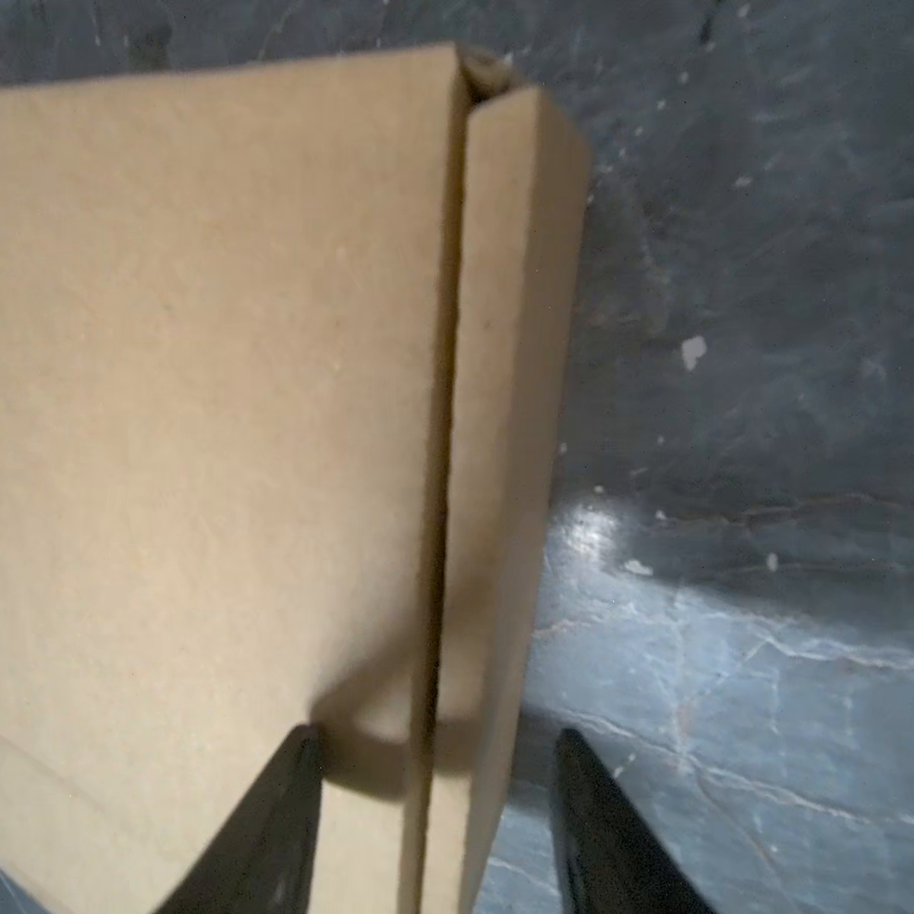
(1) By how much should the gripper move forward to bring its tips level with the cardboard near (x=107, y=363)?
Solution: roughly 29 mm
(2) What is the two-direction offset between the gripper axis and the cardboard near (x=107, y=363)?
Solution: left: 63 mm and up: 60 mm
